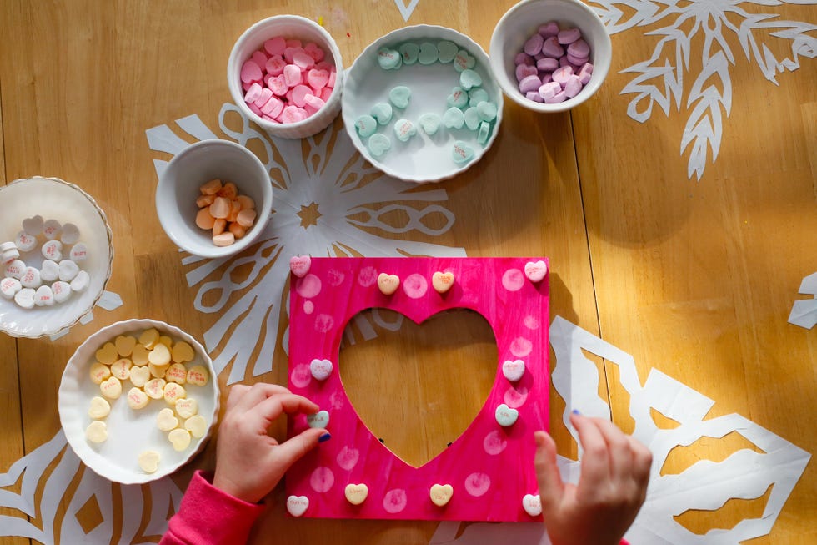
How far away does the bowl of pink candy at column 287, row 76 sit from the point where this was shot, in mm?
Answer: 865 mm
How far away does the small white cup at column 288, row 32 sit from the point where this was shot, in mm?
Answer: 874 mm
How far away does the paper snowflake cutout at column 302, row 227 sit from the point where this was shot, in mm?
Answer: 876 mm
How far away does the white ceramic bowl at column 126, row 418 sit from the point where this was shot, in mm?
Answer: 858 mm
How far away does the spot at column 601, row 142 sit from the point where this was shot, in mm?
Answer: 870 mm
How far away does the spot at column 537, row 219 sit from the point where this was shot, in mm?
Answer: 866 mm
